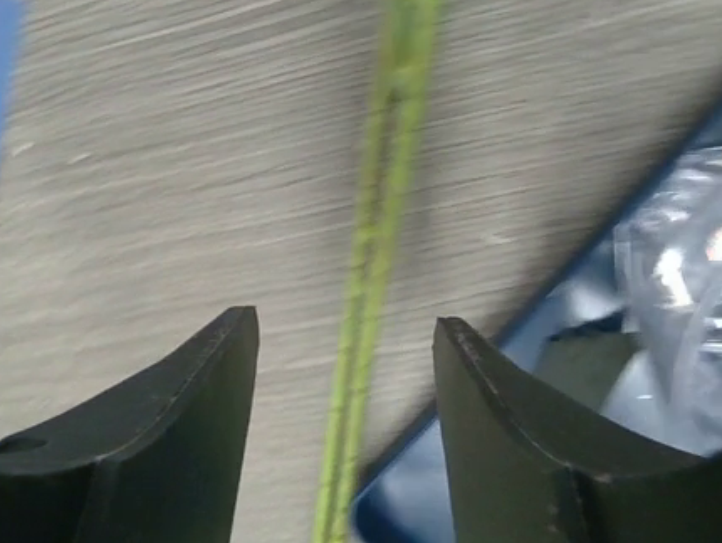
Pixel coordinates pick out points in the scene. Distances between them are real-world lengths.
distance from point column 376, row 234 to point column 0, row 369 is roughly 16 cm
Measured from the camera, the farther of point column 361, row 298 and point column 541, row 422 is point column 361, row 298.
By my estimate, point column 376, row 234 is 21 cm from the camera.
Depth-wise, of point column 145, row 463 and point column 192, row 283, the nearer is point column 145, row 463.
Measured from the camera, point column 0, row 369 is 25 cm away.
The distance separating point column 192, row 283 and point column 541, row 422 is roughly 17 cm.
Point column 148, row 347 sits 24 cm from the camera.
A straight line from point column 148, row 347 to point column 361, row 298 would be 8 cm long.
